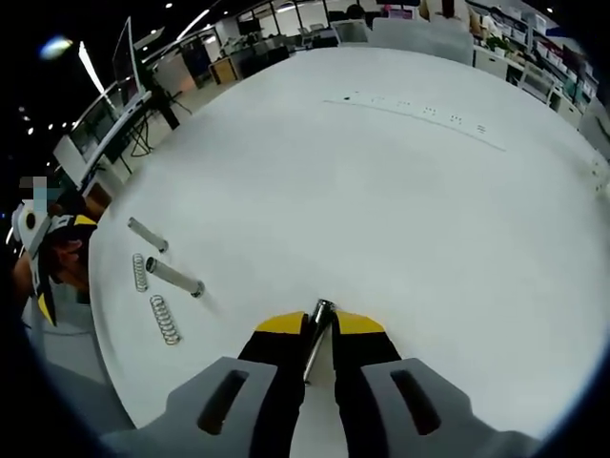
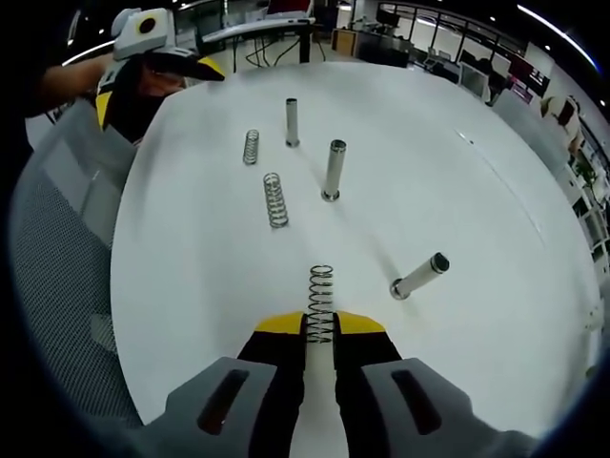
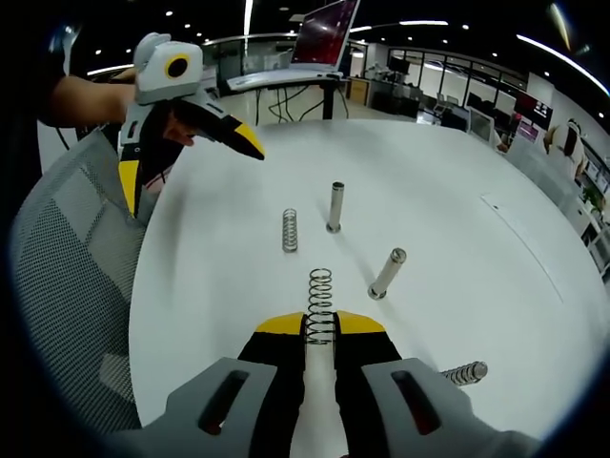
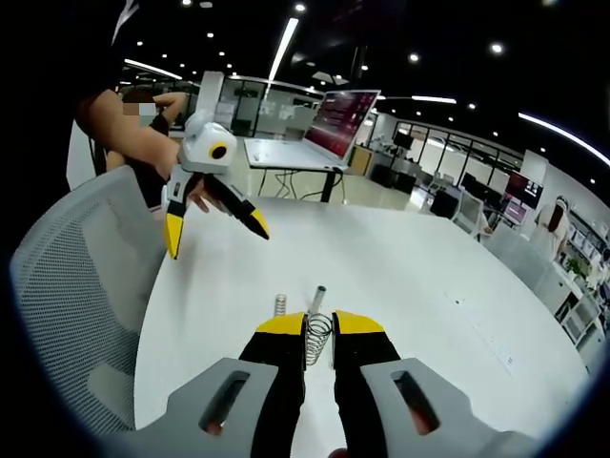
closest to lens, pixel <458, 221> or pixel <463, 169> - pixel <458, 221>
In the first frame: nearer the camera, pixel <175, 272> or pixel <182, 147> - pixel <175, 272>
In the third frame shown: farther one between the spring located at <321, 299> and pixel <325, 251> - pixel <325, 251>
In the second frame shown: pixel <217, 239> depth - 15.6 centimetres
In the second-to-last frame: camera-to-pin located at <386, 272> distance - 14.3 centimetres
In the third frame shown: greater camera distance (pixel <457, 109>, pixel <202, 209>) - pixel <457, 109>
